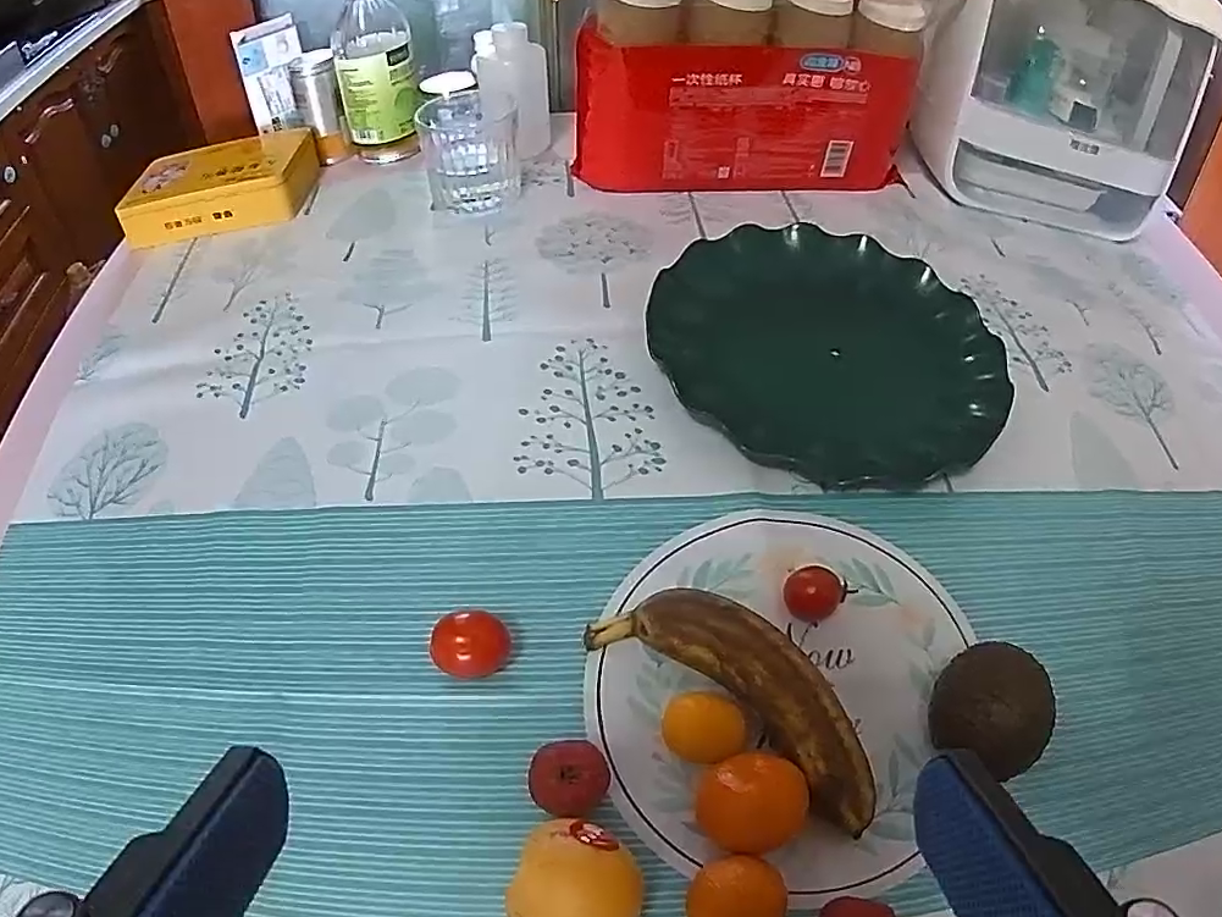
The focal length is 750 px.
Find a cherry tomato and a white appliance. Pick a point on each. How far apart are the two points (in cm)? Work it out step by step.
Cherry tomato: at (470, 644), depth: about 33.0 cm
White appliance: at (1060, 87), depth: about 46.8 cm
Gap in the image plane: about 63.9 cm
Depth gap = 46.8 - 33.0 = 13.8 cm
Total distance = sqrt(gap in the image plane^2 + depth gap^2) = sqrt(63.9^2 + 13.8^2) = 65.4 cm
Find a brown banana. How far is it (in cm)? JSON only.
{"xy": [707, 633], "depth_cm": 32.8}
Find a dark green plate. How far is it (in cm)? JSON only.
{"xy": [842, 368], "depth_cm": 45.3}
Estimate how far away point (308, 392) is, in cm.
45.7
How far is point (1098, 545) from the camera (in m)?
0.384
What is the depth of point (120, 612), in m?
0.368
